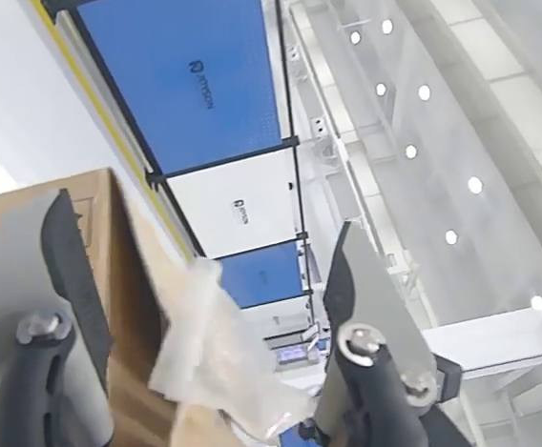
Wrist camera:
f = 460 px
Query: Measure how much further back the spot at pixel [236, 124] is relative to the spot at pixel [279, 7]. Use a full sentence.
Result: Behind the spot at pixel [279, 7], at a greater camera distance, sits the spot at pixel [236, 124], by 0.61 meters.
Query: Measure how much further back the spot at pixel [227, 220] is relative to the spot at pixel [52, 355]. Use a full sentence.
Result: Behind the spot at pixel [52, 355], at a greater camera distance, sits the spot at pixel [227, 220], by 3.84 meters.
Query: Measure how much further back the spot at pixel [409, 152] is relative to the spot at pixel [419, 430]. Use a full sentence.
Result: Behind the spot at pixel [419, 430], at a greater camera distance, sits the spot at pixel [409, 152], by 7.27 meters.
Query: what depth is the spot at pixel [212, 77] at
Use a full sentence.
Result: The scene depth at the spot at pixel [212, 77] is 2.69 meters.
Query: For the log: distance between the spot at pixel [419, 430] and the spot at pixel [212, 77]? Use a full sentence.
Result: The 3D distance between the spot at pixel [419, 430] and the spot at pixel [212, 77] comes to 2.79 meters.
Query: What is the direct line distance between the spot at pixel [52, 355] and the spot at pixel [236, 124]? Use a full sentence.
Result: The distance of the spot at pixel [52, 355] from the spot at pixel [236, 124] is about 3.06 meters.
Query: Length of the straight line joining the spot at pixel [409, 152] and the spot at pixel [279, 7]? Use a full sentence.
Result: The estimated distance from the spot at pixel [279, 7] to the spot at pixel [409, 152] is 5.33 meters.
